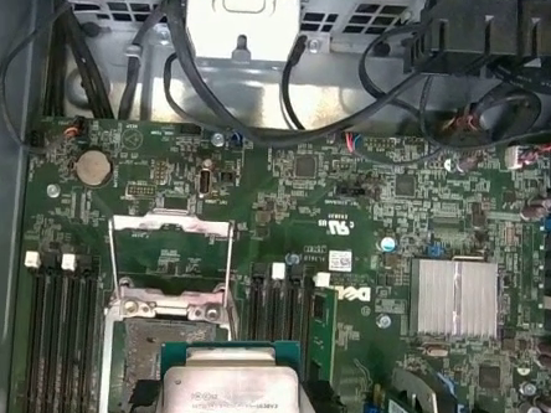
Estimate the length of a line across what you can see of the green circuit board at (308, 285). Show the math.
Physical size: about 30.0 cm
Endpoints: (17, 285), (540, 285)
Size in the image = 540 - 17 = 523 px
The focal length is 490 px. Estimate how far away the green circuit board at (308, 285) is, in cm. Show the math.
Distance from the camera = focal length * physical size / size in the image = 490 * 30.0 / 523 = 28.1 cm
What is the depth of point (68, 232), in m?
0.286
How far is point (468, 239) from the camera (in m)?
0.281
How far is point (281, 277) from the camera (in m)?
0.265
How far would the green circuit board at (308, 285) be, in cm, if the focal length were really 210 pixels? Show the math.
Distance from the camera = focal length * physical size / size in the image = 210 * 30.0 / 523 = 12.0 cm
